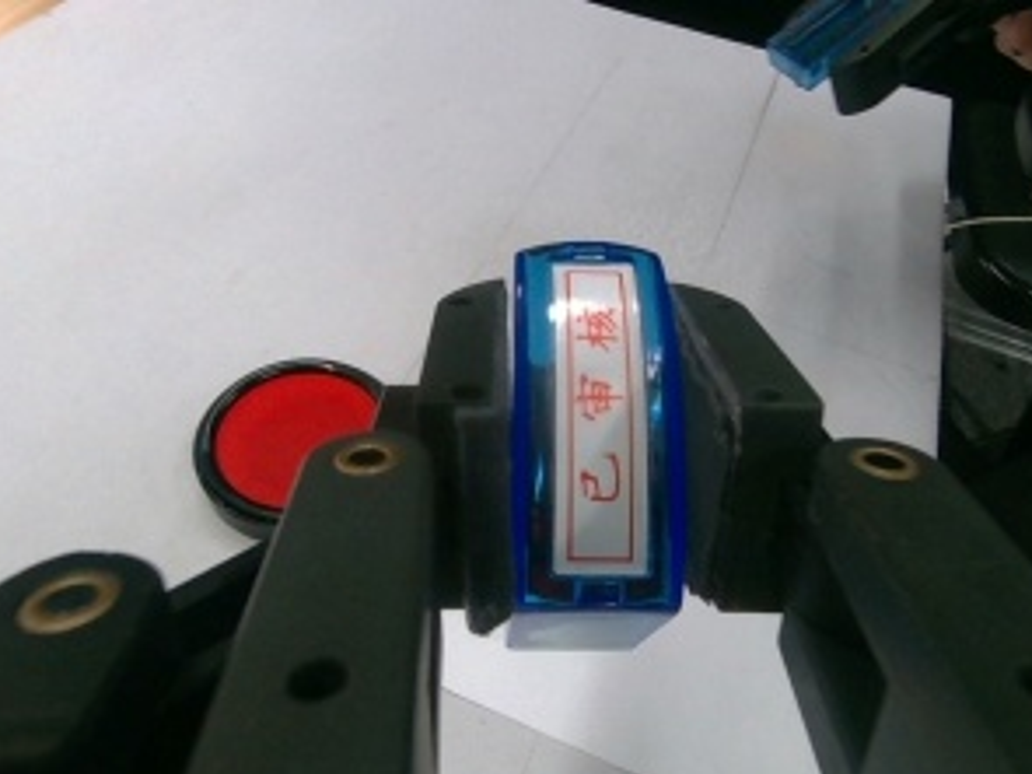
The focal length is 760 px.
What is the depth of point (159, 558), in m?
0.23
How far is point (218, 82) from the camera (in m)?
0.40
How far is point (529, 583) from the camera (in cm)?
9.0
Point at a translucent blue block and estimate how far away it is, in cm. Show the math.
Location: (596, 348)
Opposite edges: (512, 444), (683, 446)
Span in pixels = √((683 − 512)² + (446 − 444)²) = 171 px
Physical span ≈ 2.0 cm
Depth = focal length × physical span ÷ span in pixels = 760 × 2.0 ÷ 171 = 8.9 cm
